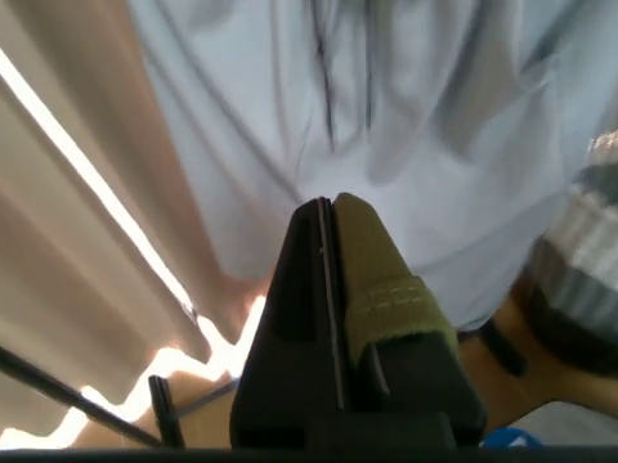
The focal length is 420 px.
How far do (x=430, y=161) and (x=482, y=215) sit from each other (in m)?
0.078

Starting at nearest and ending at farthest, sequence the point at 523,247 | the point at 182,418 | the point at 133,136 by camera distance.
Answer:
1. the point at 523,247
2. the point at 133,136
3. the point at 182,418

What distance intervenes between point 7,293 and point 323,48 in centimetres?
60.1

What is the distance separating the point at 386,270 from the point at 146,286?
728mm

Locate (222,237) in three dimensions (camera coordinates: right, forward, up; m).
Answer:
(-0.151, 0.731, -0.010)

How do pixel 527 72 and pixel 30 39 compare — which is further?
pixel 30 39

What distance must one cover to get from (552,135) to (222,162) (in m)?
0.380

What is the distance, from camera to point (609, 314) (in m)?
0.755

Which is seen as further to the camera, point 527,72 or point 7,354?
point 7,354

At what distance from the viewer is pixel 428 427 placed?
2.46 inches

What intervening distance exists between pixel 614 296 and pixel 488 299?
26.8cm

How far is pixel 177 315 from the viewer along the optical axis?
859 mm

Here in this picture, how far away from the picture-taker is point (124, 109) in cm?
53.9

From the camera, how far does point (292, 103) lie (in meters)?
0.431

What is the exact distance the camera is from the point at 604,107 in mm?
331

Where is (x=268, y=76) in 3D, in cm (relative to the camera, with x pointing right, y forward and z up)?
(-4.1, 41.9, 15.3)

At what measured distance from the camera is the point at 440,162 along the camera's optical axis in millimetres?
457

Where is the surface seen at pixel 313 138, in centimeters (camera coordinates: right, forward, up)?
(0.4, 45.6, 10.0)

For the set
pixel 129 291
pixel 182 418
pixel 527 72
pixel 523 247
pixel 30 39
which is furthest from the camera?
pixel 182 418

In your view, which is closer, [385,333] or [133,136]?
[385,333]

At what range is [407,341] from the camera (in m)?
0.080

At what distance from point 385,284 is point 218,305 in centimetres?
86.1

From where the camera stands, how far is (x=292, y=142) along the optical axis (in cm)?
46.1
